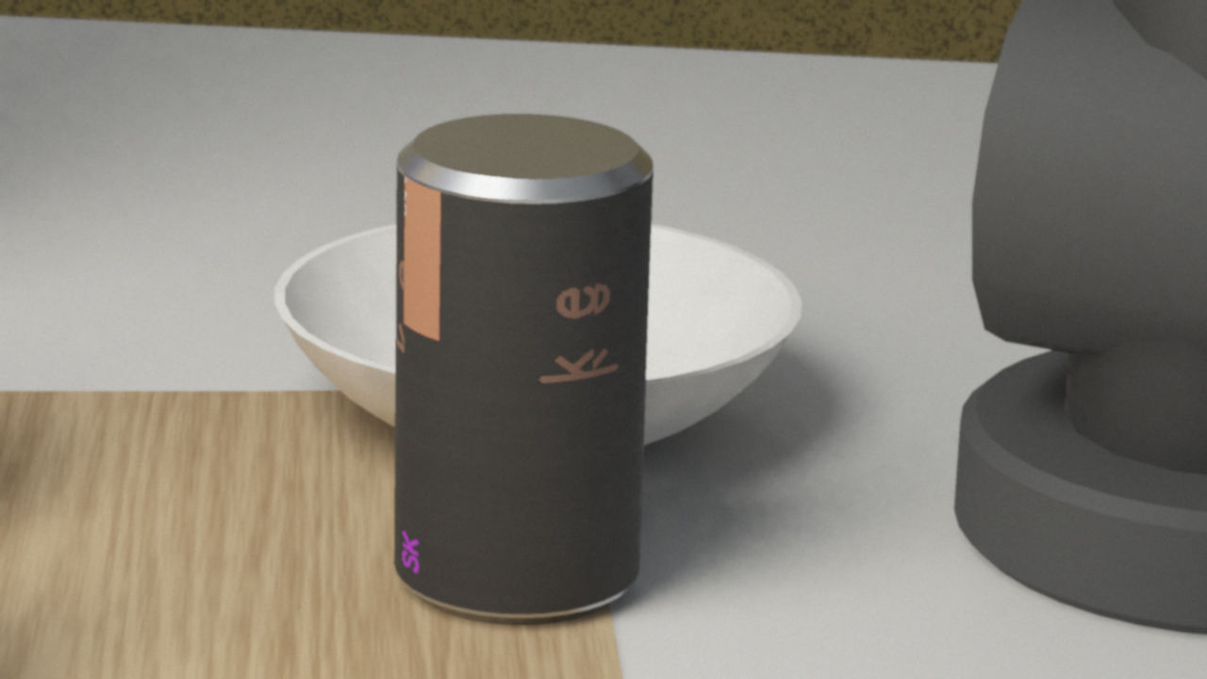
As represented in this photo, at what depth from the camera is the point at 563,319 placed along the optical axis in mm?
827

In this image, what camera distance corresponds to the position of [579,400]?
837 millimetres

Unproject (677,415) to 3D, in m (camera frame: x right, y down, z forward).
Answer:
(0.021, 0.022, 0.939)

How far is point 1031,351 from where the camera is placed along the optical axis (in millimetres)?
1066

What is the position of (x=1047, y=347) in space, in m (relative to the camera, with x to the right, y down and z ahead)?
(0.123, 0.002, 0.912)

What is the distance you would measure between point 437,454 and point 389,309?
189mm

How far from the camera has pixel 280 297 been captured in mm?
976

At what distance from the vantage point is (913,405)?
101.8 cm

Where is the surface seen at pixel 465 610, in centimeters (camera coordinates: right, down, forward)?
(-3.6, 7.1, 85.6)

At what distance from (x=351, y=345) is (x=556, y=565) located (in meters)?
0.178

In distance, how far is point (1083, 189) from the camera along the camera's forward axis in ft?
2.807

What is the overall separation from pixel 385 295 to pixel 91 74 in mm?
353

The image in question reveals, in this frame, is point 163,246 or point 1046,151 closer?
point 1046,151

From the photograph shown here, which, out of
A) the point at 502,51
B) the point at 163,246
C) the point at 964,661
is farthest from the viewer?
the point at 502,51

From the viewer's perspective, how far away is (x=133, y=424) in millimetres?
983

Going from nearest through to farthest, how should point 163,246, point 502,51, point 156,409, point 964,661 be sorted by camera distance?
1. point 964,661
2. point 156,409
3. point 163,246
4. point 502,51

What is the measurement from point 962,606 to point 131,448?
25.3cm

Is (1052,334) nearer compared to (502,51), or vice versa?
(1052,334)

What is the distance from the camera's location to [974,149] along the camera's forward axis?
1277 mm

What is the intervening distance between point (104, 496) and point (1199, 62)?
12.91 inches

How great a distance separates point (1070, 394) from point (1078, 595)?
66mm

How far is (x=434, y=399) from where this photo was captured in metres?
0.841
